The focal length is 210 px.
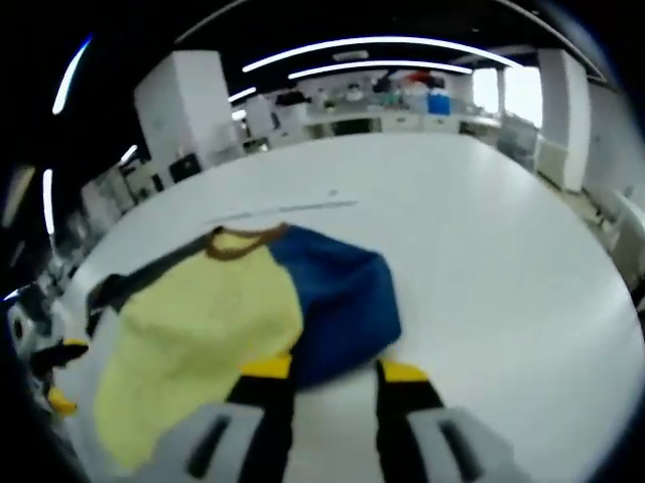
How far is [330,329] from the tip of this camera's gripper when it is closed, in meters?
0.017

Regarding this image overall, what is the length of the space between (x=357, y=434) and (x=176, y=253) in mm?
353

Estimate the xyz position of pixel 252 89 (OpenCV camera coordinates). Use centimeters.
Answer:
(-222.0, -484.9, 418.0)

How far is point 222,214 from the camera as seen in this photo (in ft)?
1.192

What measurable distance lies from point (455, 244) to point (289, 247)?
0.174m

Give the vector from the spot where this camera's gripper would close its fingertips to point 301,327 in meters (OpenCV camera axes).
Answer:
(-0.030, -0.013, 0.001)

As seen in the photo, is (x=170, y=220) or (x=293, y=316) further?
(x=170, y=220)

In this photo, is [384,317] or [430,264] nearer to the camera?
[384,317]

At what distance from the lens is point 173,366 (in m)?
0.127

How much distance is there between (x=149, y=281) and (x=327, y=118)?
2.346 metres

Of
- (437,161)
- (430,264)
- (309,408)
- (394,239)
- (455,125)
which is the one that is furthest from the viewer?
(455,125)

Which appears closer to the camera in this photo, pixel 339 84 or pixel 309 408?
pixel 309 408

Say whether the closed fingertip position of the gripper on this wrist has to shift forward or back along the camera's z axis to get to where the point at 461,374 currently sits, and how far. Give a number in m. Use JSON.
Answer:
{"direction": "back", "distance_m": 0.025}

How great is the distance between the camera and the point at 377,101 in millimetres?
4219

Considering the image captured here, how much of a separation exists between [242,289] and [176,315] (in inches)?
3.53

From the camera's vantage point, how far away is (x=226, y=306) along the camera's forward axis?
0.563 ft

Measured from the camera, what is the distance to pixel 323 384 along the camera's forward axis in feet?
0.394

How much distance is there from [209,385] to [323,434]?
8.9cm

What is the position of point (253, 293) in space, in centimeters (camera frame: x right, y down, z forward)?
(-6.9, 2.9, 17.8)

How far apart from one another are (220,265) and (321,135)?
9.016ft

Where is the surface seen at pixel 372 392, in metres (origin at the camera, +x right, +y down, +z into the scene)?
(0.025, 0.082, 0.110)

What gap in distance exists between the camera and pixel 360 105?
9.237ft

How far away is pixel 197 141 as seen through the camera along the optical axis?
1904 mm

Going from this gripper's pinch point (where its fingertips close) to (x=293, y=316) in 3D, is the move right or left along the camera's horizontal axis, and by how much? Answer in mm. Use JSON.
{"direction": "left", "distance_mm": 36}

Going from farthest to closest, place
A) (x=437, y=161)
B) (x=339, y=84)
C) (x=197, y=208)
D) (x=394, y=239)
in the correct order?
(x=339, y=84) → (x=197, y=208) → (x=437, y=161) → (x=394, y=239)

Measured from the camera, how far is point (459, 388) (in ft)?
0.317

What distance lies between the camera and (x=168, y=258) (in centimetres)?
27.9
